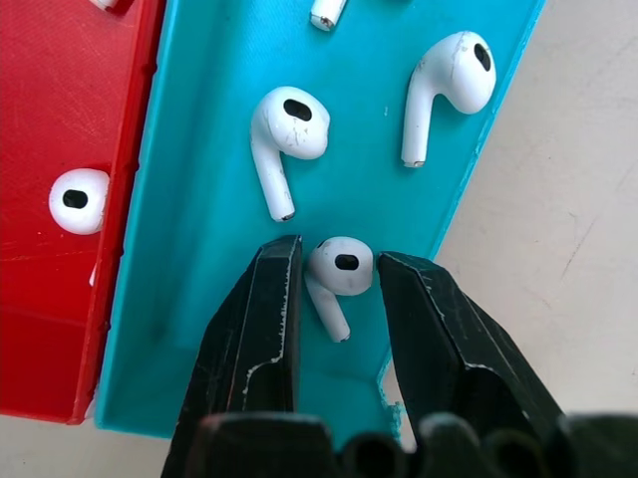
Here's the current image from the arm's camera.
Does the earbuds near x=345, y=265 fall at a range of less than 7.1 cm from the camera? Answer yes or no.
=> no
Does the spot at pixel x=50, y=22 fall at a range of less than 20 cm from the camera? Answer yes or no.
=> yes
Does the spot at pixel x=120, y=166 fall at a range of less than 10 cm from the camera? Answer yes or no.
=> yes
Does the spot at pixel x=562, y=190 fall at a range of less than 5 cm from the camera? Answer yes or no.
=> no
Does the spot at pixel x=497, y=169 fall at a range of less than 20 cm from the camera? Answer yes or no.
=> yes
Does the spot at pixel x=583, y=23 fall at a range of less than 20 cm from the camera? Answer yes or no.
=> yes
